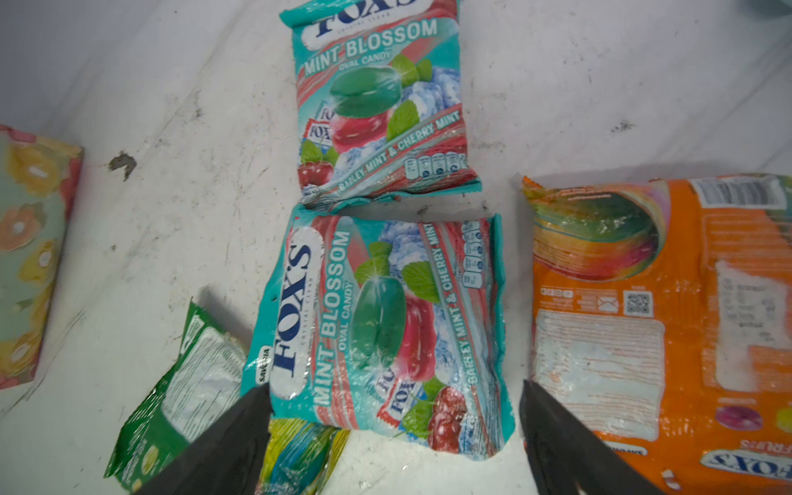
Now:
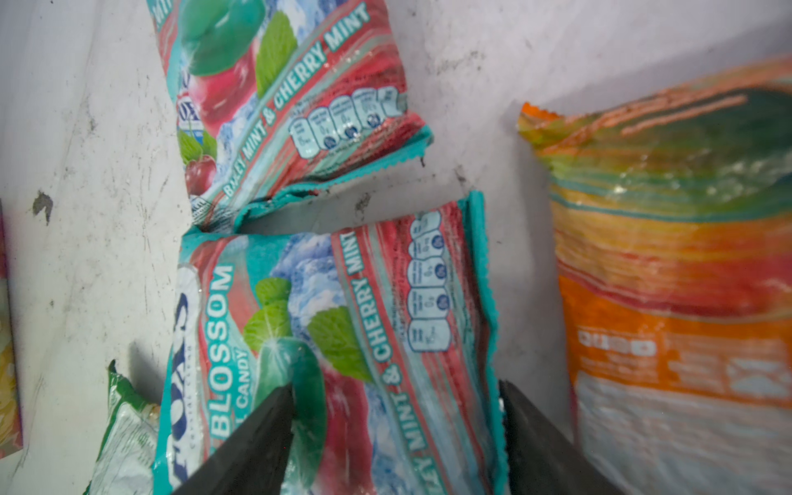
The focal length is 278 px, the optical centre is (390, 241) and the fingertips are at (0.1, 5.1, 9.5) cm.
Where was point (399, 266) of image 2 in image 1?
[459, 244]
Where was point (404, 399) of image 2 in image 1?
[457, 310]
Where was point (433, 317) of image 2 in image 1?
[475, 271]
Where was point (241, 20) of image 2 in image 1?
[382, 96]
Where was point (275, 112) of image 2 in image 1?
[397, 151]
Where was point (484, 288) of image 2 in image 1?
[500, 261]
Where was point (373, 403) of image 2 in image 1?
[437, 314]
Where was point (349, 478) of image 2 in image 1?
[420, 355]
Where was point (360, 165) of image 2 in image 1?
[438, 189]
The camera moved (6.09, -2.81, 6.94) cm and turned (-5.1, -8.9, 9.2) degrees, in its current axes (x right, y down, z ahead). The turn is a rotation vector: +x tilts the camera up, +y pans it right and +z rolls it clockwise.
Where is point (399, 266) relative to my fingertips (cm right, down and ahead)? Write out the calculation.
Match in image 1: (459, 244)
Lens distortion: small
With the camera's turn undone = (459, 244) rotated by (5.1, 8.9, -9.2) degrees = (505, 203)
Disparity in x = 505 - 399 = 106 px
Pixels from centre = 505 - 390 = 115 px
Depth = (focal length * move right - pixels from centre * move ahead) / disparity = (278 * 6.09 - 115 * 6.94) / 106 = (1693.02 - 798.1) / 106 = 894.92 / 106 = 8.4 cm
Right of the camera = (x - centre x) * depth / focal length = (399 - 390) * 8.4 / 278 = 0.3 cm
Down from the camera = (y - centre y) * depth / focal length = (266 - 241) * 8.4 / 278 = 0.8 cm
Offset = (right, down, depth) - fingertips = (0.3, 0.8, 8.4) - (0.1, 5.1, 9.5) = (0.2, -4.3, -1.1) cm
Would the fingertips close on that exact spot? no
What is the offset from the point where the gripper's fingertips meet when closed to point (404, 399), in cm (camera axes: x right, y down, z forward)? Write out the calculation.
Match in image 1: (457, 310)
Lens distortion: small
With the camera's turn undone = (457, 310) rotated by (5.1, 8.9, -9.2) degrees = (512, 272)
Disparity in y = 272 - 399 = -127 px
Pixels from centre = 272 - 241 = 31 px
Depth = (focal length * move down - pixels from centre * move ahead) / disparity = (278 * (-2.81) - 31 * 6.94) / (-127) = (-781.18 - 215.14) / (-127) = -996.32 / (-127) = 7.8 cm
Right of the camera: about 0.4 cm
Down from the camera: about 4.2 cm
Offset = (right, down, depth) - fingertips = (0.4, 4.2, 7.8) - (0.1, 5.1, 9.5) = (0.3, -0.9, -1.7) cm
Would the fingertips close on that exact spot? maybe
